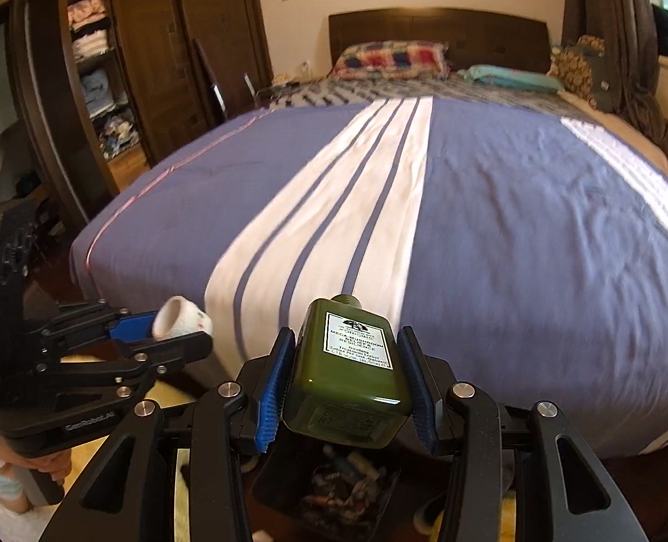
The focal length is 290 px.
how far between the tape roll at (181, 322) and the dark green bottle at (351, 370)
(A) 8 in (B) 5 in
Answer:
B
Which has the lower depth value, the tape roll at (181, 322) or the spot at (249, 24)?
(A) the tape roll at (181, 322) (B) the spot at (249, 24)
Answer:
A
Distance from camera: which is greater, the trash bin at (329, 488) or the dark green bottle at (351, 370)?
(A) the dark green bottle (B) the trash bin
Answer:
B
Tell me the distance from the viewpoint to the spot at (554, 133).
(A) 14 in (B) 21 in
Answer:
B
